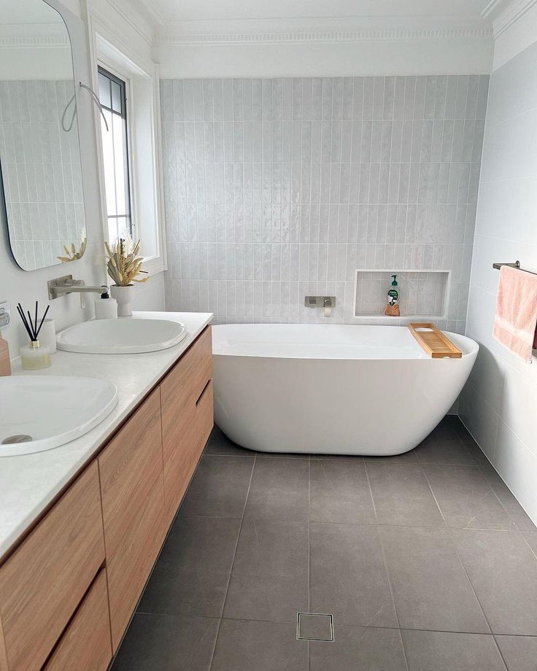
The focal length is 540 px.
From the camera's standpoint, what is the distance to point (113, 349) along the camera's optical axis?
186 cm

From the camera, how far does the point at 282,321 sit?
3.66 meters

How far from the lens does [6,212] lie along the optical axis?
69.2 inches

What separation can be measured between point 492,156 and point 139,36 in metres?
2.13

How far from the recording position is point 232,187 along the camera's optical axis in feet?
11.4

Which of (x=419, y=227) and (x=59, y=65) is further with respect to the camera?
(x=419, y=227)

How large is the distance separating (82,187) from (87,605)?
1.71m

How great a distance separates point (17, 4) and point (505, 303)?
7.84 ft

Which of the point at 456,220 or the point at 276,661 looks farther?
the point at 456,220

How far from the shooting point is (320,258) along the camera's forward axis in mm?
3539

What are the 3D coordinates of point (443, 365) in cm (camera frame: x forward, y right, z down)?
(287, 93, 16)

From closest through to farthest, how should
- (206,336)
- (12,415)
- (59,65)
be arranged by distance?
(12,415)
(59,65)
(206,336)

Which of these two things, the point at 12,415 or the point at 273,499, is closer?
the point at 12,415

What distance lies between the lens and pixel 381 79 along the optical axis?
327cm

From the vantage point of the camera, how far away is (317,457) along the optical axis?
3.08m

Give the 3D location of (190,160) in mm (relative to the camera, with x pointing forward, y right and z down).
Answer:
(3449, -498, -1119)

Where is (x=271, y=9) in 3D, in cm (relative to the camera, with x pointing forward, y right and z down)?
(296, 2, -180)

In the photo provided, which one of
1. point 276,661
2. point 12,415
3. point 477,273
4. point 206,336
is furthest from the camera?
point 477,273

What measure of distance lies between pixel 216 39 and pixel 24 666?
3.31 meters

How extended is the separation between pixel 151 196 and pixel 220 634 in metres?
2.54

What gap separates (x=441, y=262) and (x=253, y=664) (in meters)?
2.63

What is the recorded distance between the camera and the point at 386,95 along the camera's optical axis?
3291 mm

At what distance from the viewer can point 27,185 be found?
1.88 metres
